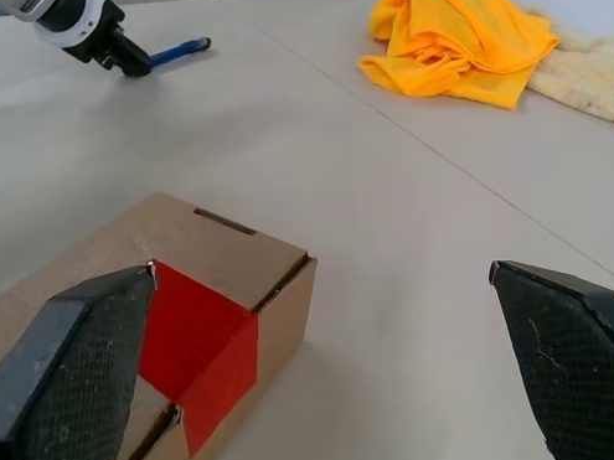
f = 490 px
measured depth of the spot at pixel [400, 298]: 28 cm
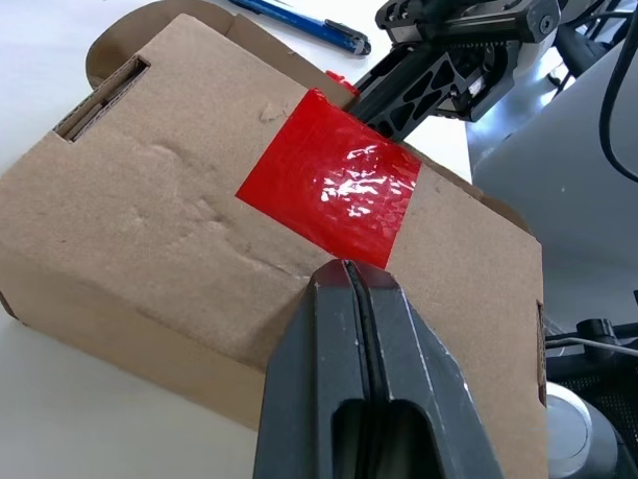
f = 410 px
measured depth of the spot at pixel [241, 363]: 9 cm
